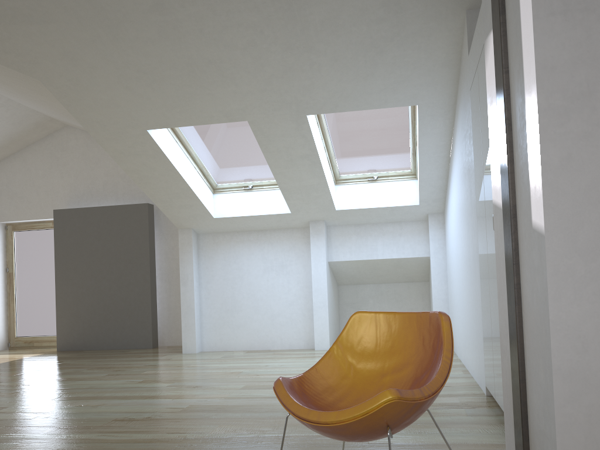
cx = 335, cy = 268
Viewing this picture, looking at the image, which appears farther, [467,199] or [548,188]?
[467,199]

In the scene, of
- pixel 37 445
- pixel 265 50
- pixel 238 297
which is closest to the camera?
pixel 37 445

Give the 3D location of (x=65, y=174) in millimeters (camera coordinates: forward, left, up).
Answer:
(8594, 4473, 1551)

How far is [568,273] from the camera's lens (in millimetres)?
1308

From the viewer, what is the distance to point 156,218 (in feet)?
27.4

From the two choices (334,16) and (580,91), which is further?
(334,16)

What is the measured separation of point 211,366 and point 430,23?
4091 mm

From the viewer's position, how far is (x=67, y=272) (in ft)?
26.9

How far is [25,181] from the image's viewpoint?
8.70 metres

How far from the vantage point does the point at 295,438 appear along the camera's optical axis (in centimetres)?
292

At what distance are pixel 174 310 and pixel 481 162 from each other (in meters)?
6.14

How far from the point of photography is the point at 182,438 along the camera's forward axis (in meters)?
3.02

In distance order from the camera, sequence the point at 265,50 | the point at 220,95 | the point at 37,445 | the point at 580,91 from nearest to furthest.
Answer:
the point at 580,91
the point at 37,445
the point at 265,50
the point at 220,95

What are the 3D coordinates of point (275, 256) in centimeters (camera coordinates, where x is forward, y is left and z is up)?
(717, 83, 16)

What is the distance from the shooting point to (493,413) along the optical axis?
3.28 meters

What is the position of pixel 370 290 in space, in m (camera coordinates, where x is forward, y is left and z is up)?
(7.80, -0.51, -0.34)

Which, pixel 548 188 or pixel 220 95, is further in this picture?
pixel 220 95

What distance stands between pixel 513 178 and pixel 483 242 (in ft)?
6.29

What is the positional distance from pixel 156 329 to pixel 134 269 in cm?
98

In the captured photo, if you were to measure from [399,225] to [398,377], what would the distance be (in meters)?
4.78

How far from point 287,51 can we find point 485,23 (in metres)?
2.52

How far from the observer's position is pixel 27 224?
29.2 ft

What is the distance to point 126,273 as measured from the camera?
26.4 feet
